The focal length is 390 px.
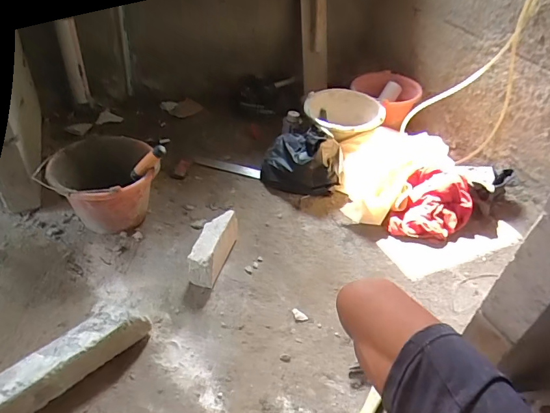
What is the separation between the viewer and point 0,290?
0.85m

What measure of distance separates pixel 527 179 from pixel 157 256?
1087 mm

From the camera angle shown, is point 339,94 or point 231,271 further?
point 339,94

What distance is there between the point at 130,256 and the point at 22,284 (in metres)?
0.23

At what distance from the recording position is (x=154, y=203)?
3.633 feet

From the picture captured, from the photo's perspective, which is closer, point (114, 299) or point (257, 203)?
point (114, 299)

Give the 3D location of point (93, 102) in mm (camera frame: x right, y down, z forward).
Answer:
(-700, -401, 1517)

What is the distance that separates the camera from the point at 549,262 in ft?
1.66

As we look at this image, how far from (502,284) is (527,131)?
2.620 feet

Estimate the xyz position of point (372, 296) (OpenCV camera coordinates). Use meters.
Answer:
(0.137, 0.127, 0.555)

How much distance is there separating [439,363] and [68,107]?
151.6cm

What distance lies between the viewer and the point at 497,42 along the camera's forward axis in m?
1.23

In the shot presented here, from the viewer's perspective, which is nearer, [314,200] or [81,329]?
[81,329]

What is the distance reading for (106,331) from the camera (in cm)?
70.4

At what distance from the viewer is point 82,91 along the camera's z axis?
147.6cm

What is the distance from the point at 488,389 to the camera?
0.44 meters

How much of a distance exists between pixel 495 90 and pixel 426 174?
408mm

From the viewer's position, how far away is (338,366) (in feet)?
2.51

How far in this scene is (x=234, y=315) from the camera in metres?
0.84

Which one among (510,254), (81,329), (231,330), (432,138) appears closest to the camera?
(81,329)

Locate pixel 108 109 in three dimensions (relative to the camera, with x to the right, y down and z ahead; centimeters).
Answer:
(-65.1, -37.7, 153.3)

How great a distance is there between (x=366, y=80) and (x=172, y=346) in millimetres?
1250

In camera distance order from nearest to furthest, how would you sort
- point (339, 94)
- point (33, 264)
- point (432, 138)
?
point (33, 264)
point (432, 138)
point (339, 94)
